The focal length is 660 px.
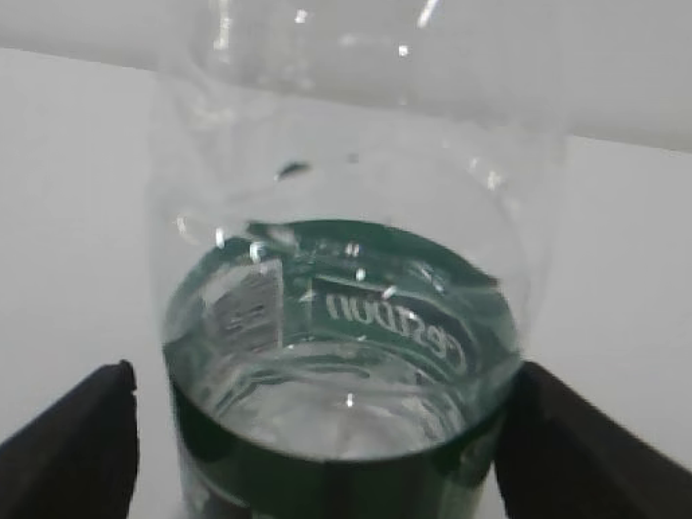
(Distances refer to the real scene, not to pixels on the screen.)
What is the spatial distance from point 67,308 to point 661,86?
1.041ft

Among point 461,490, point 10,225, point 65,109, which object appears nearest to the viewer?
point 461,490

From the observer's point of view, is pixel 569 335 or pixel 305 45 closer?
pixel 569 335

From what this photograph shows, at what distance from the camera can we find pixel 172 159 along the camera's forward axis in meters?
0.324

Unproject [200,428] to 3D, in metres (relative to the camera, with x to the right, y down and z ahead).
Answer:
(-0.021, 0.025, 0.097)

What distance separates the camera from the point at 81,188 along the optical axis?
0.294 meters

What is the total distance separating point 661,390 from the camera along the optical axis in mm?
215

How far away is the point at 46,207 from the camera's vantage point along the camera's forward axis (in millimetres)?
280

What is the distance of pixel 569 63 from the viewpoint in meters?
0.366

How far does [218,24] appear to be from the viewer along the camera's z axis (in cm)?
40.1

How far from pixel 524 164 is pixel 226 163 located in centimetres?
15.2

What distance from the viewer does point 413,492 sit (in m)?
0.095

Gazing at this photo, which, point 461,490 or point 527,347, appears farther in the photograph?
point 527,347

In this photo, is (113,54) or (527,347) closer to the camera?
(527,347)

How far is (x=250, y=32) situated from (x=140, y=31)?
0.075 m

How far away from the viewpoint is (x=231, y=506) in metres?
0.101

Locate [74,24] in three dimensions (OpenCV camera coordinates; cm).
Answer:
(-17.7, -15.3, 42.5)

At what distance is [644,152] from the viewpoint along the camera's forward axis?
1.178 ft

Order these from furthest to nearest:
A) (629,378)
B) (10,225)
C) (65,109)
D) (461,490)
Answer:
1. (65,109)
2. (10,225)
3. (629,378)
4. (461,490)

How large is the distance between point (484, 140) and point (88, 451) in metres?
0.306

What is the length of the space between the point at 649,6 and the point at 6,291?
32.6cm

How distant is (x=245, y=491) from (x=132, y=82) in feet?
1.157

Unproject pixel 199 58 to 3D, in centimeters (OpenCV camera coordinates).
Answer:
(-9.3, -12.8, 41.7)
